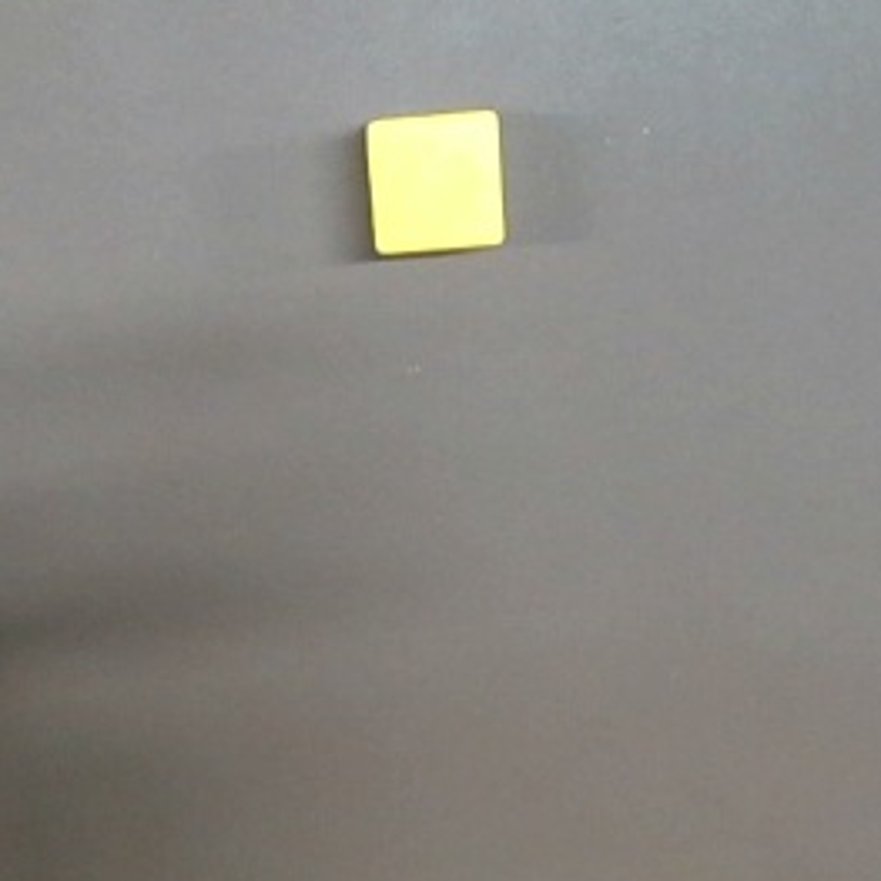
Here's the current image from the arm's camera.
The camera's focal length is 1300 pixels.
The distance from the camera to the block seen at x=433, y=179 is 49 cm.
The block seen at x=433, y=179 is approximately 5 cm in width.
